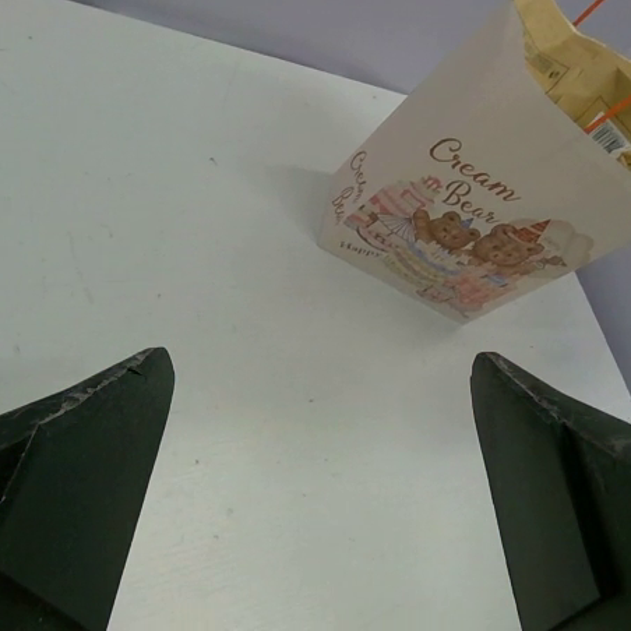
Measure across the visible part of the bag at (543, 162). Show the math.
True size ~ 23.3 cm
Edges: (440, 63), (626, 242)
Apparent size = sqrt((626 - 440)**2 + (242 - 63)**2) = 258 px
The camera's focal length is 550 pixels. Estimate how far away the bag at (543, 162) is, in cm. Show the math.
Depth = focal length * true size / apparent size = 550 * 23.3 / 258 = 49.7 cm
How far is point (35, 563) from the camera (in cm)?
8.6
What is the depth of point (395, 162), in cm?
49.1
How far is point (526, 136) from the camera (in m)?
0.419
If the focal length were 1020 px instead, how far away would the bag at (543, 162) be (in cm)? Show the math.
Depth = focal length * true size / apparent size = 1020 * 23.3 / 258 = 92.1 cm
